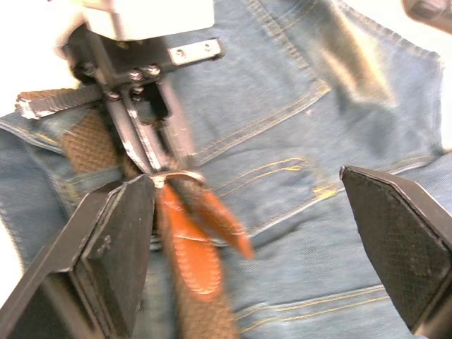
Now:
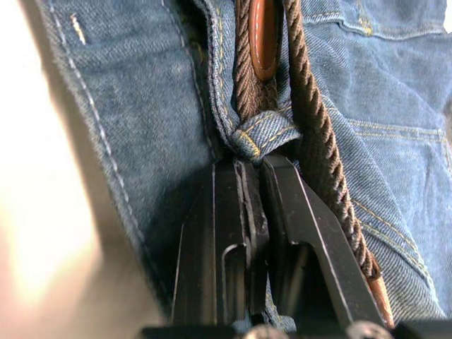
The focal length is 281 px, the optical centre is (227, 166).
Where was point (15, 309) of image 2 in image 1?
out of view
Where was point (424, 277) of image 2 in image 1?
out of view
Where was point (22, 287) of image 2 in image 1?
out of view
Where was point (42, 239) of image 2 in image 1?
out of view
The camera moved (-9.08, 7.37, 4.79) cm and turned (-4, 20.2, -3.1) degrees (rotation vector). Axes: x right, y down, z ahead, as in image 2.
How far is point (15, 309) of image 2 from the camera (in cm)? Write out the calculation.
Match in image 1: out of view, so can't triangulate
Estimated depth ≈ 6.9 cm
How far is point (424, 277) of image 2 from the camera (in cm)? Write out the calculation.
Match in image 1: out of view, so can't triangulate
Estimated depth ≈ 10.5 cm
